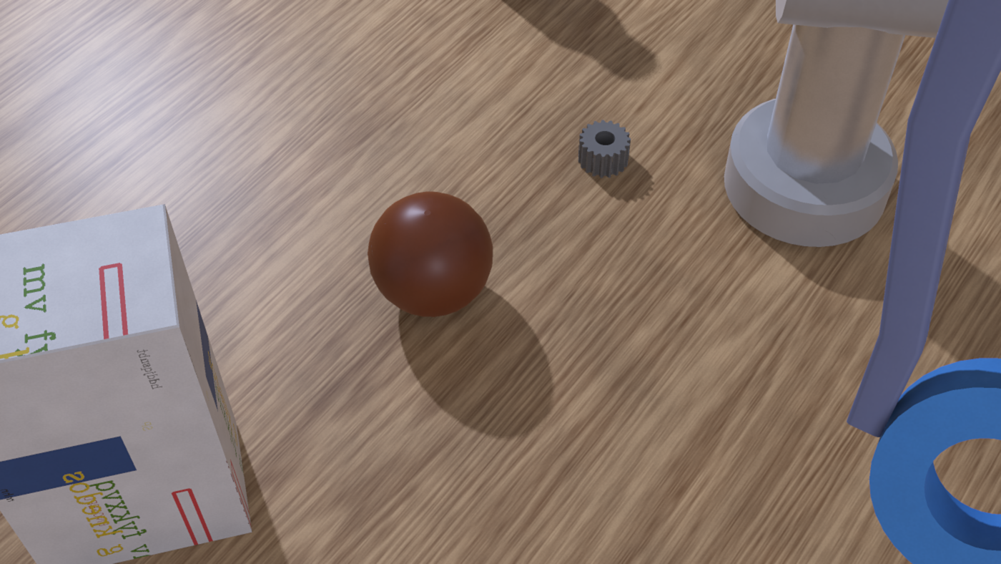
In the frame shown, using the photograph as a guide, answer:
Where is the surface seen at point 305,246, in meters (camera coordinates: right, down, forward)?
(-0.111, -0.020, 0.707)

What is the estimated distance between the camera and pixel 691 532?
1.958ft

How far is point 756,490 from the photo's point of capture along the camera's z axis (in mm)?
611

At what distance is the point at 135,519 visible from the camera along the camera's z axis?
0.561 meters

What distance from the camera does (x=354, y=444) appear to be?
627 millimetres

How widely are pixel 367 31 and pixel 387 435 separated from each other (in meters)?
0.310

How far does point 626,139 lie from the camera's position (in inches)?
28.87

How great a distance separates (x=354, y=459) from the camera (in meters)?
0.622

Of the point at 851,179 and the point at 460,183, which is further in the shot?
the point at 460,183

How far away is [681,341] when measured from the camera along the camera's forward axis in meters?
0.666

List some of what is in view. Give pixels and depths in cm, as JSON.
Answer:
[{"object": "gear", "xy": [604, 149], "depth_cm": 72.8}]

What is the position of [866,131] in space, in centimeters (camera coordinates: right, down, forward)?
(19.7, -8.1, 66.5)

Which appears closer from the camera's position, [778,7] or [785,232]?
[778,7]

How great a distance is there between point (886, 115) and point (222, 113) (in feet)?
1.358

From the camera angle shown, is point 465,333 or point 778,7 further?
point 465,333

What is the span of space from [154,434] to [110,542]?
0.294ft

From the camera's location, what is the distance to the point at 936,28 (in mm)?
588

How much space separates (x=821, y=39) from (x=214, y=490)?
1.197ft
